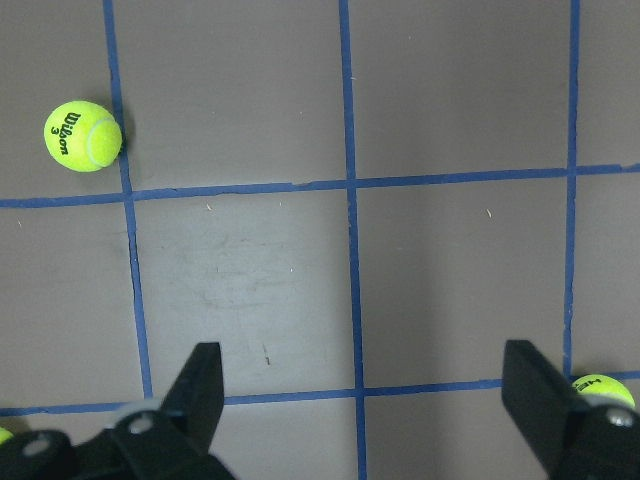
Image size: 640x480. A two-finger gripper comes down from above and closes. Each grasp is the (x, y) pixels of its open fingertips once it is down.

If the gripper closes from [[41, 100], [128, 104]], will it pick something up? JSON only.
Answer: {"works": false, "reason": "slips"}

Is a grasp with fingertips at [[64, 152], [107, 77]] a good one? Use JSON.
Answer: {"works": false, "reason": "finger_hits_object"}

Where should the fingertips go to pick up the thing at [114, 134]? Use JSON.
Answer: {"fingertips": [[75, 180], [97, 94]]}

